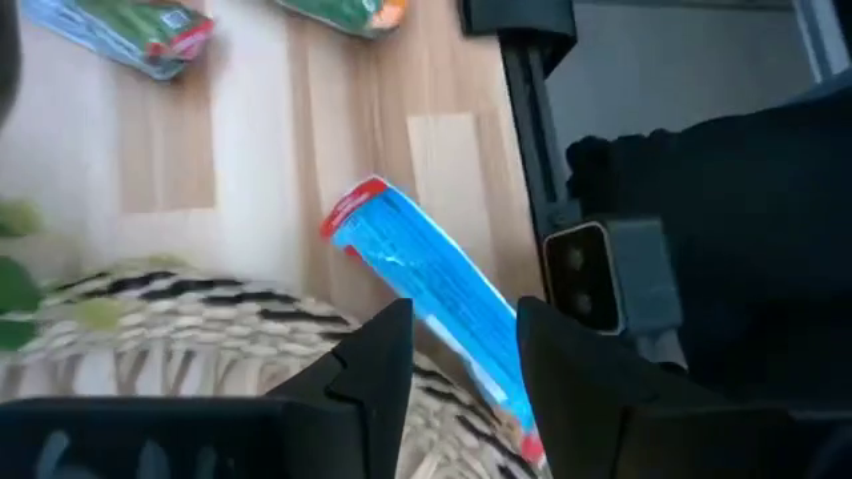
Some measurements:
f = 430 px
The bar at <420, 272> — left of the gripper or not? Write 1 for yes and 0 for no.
1
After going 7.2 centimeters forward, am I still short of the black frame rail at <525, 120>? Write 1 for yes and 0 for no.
1
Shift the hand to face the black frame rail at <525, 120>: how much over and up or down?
4.0 centimeters to the right, 3.9 centimeters up
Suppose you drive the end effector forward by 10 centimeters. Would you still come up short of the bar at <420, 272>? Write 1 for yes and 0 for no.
0
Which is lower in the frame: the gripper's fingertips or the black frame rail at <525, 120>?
the gripper's fingertips
